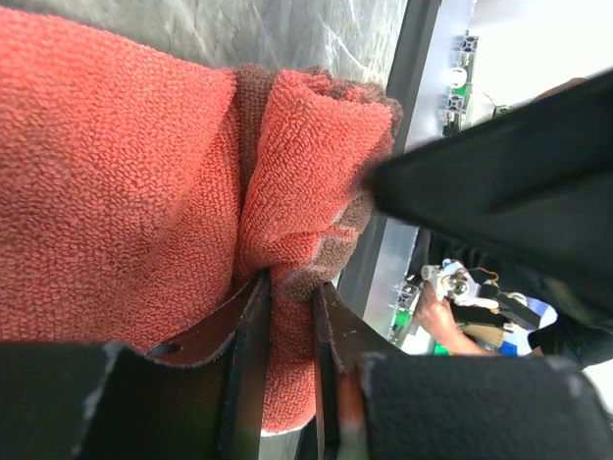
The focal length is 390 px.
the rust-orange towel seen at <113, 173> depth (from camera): 8.5 cm.
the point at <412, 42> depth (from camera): 34.5 cm.
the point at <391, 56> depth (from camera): 30.1 cm.
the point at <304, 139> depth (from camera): 10.5 cm.
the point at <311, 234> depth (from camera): 12.3 cm.
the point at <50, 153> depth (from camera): 7.4 cm.
